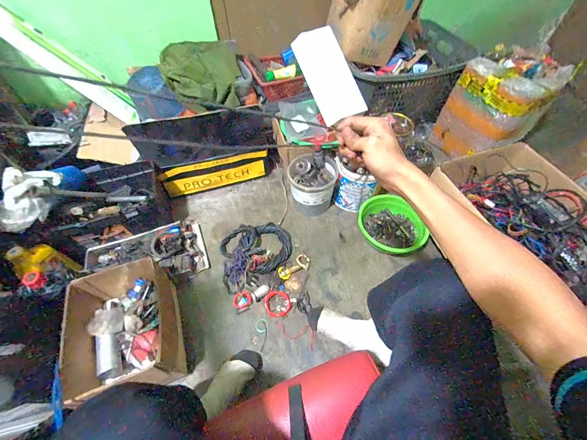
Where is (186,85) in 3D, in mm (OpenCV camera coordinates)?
(-354, -445, 870)

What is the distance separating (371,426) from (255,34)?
1244 millimetres

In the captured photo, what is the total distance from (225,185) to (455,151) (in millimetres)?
980

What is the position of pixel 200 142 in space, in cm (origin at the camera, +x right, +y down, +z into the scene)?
(-33.9, -28.4, 96.8)

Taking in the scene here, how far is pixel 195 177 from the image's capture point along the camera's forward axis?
1.005 m

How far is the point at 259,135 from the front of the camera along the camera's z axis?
102.2 cm

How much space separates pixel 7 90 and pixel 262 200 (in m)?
0.815

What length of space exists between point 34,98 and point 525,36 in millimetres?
1649

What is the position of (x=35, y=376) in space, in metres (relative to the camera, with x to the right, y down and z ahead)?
(-0.517, 0.313, 0.528)

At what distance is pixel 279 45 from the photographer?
106.8 centimetres

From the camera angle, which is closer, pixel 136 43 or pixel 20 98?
pixel 20 98

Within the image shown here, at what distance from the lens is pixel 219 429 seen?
18.36 inches

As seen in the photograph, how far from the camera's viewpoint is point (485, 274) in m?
0.298

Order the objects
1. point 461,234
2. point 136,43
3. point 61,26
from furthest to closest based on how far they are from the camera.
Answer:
point 136,43
point 61,26
point 461,234

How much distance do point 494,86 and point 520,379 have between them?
99.3cm

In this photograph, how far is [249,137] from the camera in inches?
39.98

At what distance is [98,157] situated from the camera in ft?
2.774

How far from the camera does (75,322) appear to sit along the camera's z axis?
0.641 meters

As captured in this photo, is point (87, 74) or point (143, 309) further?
point (87, 74)

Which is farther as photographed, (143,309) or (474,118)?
(474,118)

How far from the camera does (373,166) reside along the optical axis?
1.185ft

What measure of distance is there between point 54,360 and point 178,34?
104.7 cm

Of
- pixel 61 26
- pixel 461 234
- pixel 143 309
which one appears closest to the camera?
pixel 461 234
